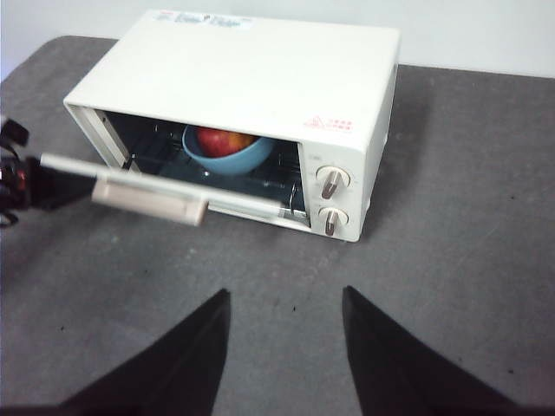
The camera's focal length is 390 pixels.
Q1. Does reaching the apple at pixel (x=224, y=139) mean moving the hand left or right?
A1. Left

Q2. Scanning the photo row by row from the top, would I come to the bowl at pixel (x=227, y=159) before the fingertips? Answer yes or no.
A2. Yes

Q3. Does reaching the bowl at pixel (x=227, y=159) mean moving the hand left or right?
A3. Left

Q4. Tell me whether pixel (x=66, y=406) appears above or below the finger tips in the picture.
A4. Below

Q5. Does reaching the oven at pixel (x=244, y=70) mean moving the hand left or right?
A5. Left

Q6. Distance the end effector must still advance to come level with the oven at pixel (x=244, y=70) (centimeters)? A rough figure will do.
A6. 37 cm

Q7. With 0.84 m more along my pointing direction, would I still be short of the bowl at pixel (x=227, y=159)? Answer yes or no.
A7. No

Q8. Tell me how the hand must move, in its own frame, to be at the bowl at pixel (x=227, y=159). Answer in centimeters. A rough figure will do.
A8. Left 7 cm; down 4 cm; forward 34 cm

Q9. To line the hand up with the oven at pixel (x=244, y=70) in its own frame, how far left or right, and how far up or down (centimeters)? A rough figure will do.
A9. Left 5 cm; up 6 cm

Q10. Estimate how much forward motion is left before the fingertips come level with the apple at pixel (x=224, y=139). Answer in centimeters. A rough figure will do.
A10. 35 cm

